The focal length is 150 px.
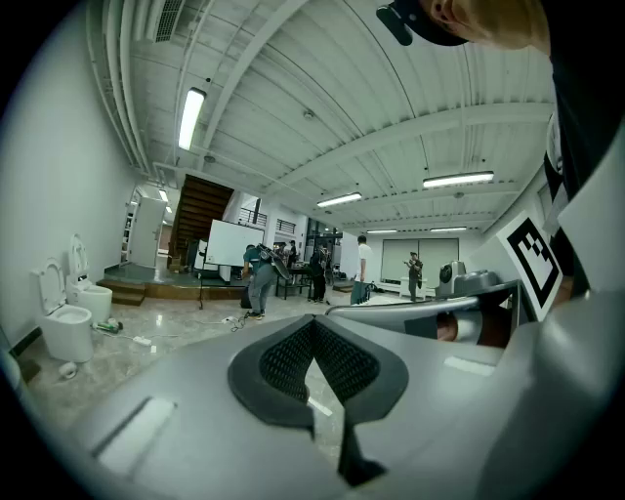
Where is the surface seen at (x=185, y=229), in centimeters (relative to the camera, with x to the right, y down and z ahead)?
(-416.0, -47.9, 376.0)

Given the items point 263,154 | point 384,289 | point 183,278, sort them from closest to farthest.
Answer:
point 263,154 < point 183,278 < point 384,289

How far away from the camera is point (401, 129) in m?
1.315

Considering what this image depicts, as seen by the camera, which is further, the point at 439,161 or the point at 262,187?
the point at 262,187

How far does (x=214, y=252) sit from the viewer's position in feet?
8.239

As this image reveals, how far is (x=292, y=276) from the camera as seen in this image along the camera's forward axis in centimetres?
420.5

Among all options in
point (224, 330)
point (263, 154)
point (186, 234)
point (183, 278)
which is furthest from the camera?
point (186, 234)

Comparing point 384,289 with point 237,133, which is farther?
point 384,289

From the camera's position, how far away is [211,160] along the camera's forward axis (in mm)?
1856

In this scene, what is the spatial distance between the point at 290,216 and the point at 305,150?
13.064 feet

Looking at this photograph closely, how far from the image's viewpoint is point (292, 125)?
5.356 feet

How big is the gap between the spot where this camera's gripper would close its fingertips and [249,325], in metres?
2.423

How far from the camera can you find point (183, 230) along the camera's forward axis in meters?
3.739

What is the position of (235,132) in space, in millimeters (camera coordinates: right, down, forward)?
(-1189, -1692, 1710)

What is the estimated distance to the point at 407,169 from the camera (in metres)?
2.157

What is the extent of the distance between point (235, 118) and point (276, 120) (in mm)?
576

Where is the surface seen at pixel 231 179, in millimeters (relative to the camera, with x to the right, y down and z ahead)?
(-1903, -1507, 2920)

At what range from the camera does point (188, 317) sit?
5.557 feet

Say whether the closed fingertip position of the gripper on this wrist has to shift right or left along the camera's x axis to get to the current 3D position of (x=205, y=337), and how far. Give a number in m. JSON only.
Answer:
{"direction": "left", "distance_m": 1.364}

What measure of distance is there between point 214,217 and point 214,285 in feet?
7.206

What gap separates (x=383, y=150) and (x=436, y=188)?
1.660 metres

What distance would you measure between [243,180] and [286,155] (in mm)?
1462

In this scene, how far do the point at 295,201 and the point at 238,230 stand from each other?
6.483 feet

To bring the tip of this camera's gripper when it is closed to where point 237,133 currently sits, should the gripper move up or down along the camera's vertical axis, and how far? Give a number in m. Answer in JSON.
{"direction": "up", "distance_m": 1.741}

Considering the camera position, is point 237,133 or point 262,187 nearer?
point 237,133

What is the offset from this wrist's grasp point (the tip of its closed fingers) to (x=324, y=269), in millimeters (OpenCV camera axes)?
(239, 570, 3626)

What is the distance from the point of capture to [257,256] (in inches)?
94.20
